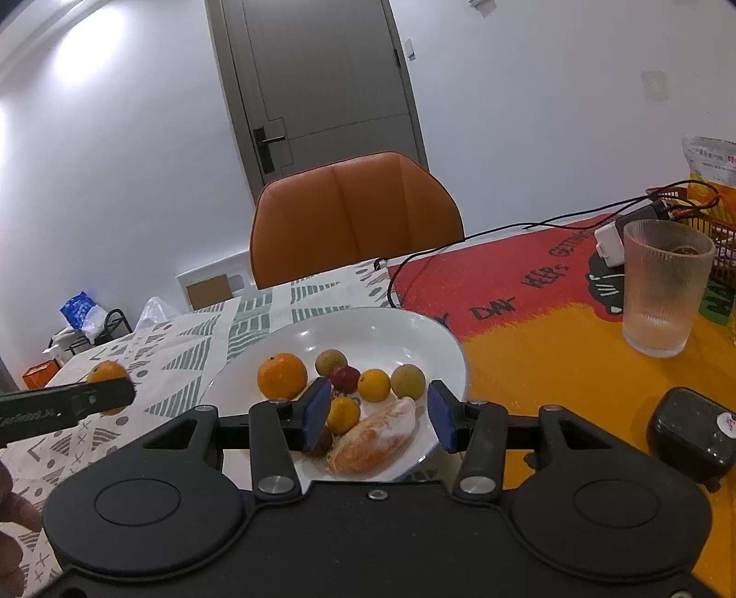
Query: i need the depth for the red fruit at pixel (x=346, y=378)
Measure in cm. Digits only.
Result: 26.2
Query: Tell me: the plate at pixel (x=368, y=328) or the white adapter at pixel (x=610, y=242), which is nearer the camera?
Result: plate
Query: the depth at the point at (x=652, y=171)? Measure in cm. Digits only.
Result: 44.8
Query: the point at (x=517, y=568) or the point at (x=167, y=293) nearer to camera
Result: point at (x=517, y=568)
Query: Distance from camera to the point at (x=450, y=260) minus distance to the point at (x=463, y=534): what is it? Measure in cm. Digits only.
Result: 45.2
Query: Say how far the plate at pixel (x=368, y=328) is from the white adapter at pixel (x=610, y=242). Measure in cm. Digits only.
Result: 32.1
